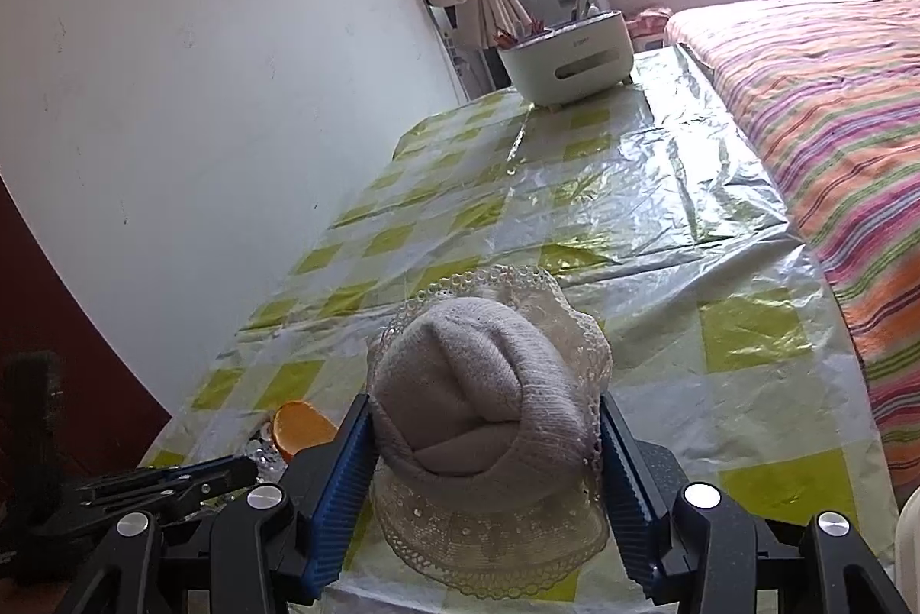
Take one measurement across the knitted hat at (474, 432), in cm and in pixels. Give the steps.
Physical span: about 5.0 cm
Endpoints: (374, 432), (599, 432)
Span in the image = 599 - 374 = 225 px
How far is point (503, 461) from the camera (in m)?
0.09
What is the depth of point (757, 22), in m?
0.75
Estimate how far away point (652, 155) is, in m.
0.43
